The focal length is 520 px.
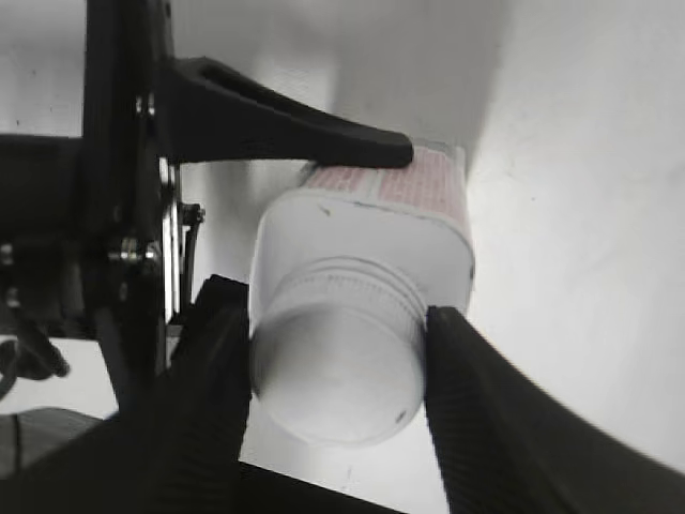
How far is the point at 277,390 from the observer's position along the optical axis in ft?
0.365

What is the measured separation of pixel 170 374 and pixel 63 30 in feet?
0.627

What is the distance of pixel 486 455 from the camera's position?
78 mm

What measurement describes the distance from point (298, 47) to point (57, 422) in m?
0.269

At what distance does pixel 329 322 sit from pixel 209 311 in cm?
9.1

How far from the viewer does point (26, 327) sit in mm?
142

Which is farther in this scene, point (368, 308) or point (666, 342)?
point (666, 342)

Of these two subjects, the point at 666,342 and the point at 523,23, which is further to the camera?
the point at 666,342

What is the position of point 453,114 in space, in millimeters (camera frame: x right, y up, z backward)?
(41, 47, -200)

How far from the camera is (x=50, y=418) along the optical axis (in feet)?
1.054

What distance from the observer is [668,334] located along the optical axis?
0.220 metres

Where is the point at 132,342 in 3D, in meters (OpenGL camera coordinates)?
(-0.068, -0.033, -0.169)

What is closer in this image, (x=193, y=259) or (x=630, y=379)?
(x=193, y=259)

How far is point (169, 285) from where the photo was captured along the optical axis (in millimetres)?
181

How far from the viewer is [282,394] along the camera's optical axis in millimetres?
111

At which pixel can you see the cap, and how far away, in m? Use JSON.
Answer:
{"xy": [337, 371], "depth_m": 0.108}

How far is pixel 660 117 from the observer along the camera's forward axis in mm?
186

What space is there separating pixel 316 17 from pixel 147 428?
0.535 feet
